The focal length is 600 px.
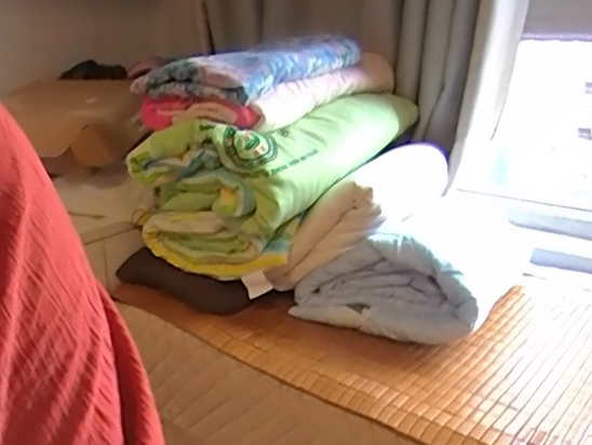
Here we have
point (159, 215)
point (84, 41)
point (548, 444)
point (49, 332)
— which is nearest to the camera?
point (49, 332)

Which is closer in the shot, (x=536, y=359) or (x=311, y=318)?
(x=536, y=359)

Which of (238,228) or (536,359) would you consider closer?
(536,359)

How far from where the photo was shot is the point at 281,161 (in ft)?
3.182

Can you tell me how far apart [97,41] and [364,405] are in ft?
4.086

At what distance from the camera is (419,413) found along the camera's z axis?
0.776 metres

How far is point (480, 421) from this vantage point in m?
0.770

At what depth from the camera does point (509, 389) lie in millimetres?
828

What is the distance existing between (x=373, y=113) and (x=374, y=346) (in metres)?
0.461

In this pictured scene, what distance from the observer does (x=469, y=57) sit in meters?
1.240

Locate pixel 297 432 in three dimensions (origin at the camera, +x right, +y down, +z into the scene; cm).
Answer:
(0.2, 29.9, 85.6)

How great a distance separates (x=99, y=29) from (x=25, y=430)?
1.532m

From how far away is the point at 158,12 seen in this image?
5.174ft

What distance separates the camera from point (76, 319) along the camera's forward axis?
25.7 centimetres

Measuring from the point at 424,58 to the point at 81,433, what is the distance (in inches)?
49.59

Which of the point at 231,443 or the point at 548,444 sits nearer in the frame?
the point at 548,444

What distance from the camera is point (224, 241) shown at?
3.430ft

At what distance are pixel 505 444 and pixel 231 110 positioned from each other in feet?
2.059

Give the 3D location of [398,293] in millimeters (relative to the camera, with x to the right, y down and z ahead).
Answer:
(160, 111, 947)

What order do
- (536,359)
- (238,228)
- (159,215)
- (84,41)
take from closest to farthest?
(536,359) < (238,228) < (159,215) < (84,41)

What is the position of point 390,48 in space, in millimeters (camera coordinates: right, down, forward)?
(229, -422, 1458)

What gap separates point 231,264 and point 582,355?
58.1cm

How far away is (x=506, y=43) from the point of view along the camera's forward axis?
1.372 metres
